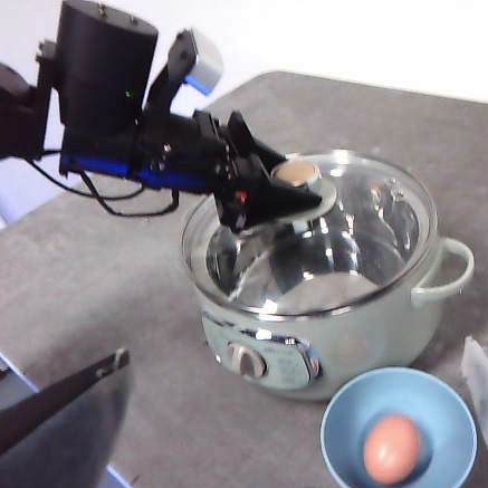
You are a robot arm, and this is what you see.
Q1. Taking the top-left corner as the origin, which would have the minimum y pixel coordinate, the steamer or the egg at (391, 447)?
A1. the steamer

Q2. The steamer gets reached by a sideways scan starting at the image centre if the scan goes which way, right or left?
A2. right

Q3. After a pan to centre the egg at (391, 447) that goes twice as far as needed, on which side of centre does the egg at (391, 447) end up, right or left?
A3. left

